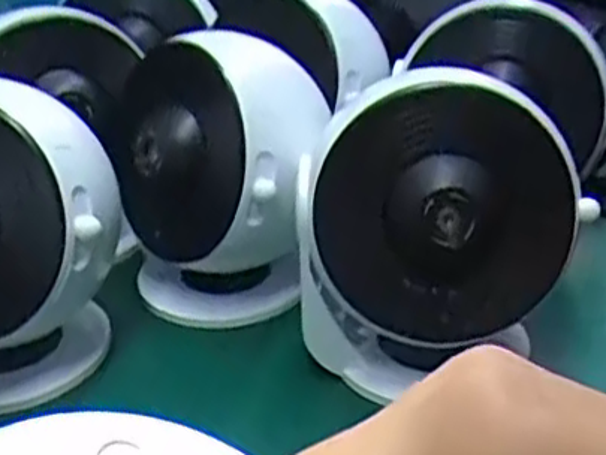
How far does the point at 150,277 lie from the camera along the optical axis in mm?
425

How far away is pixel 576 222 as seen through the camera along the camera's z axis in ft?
1.065

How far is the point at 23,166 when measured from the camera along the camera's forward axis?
325 millimetres

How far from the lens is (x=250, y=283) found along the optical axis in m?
0.413

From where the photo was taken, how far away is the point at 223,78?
14.06 inches

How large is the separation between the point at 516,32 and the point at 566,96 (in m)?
0.047

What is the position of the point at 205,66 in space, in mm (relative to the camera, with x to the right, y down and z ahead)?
(-41, -68, 367)

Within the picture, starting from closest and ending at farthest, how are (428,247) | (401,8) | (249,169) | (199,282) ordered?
(428,247), (249,169), (199,282), (401,8)

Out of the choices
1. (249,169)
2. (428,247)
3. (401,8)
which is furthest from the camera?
(401,8)

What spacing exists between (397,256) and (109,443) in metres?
0.193

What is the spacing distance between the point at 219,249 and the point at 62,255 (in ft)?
0.237

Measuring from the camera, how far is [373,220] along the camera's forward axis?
1.086ft

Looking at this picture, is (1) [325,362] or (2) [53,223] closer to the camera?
(2) [53,223]

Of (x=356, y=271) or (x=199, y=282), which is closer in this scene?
(x=356, y=271)

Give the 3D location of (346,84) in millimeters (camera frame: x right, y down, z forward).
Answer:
(22, -72, 435)

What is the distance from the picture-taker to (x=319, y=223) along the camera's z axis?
12.86 inches

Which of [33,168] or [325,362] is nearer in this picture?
[33,168]

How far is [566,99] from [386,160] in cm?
15.3

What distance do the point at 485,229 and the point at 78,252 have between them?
0.152 metres

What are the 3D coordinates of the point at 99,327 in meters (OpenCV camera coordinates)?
(-0.092, 0.045, 0.394)

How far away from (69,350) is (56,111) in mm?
103

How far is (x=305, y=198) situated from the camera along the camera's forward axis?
1.070 feet

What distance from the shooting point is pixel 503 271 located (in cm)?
32.0
